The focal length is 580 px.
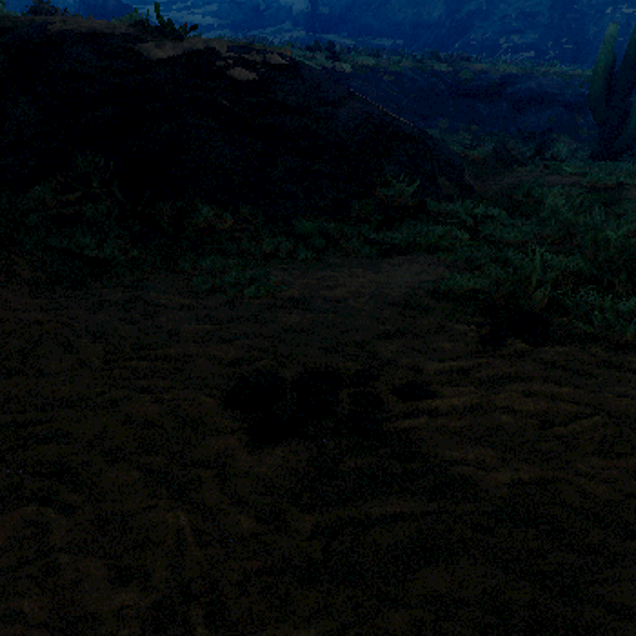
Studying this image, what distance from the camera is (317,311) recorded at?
12.5 ft

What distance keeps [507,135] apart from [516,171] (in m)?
11.0

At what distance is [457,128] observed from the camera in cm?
2107

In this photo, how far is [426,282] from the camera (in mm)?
4583

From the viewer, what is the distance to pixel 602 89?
1586cm

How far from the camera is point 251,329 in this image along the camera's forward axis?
132 inches

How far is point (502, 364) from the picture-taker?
9.40 feet

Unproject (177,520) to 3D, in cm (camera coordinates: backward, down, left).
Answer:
(-152, 57, 39)

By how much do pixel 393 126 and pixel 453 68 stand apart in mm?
16568

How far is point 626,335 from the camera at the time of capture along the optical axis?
126 inches

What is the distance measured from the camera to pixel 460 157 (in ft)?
37.2

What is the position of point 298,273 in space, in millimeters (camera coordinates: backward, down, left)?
(-4963, -326, 184)

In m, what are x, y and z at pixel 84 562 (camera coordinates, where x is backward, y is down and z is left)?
(-1.34, 0.62, 0.59)

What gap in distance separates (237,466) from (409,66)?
23827mm

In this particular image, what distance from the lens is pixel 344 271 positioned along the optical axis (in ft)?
16.4
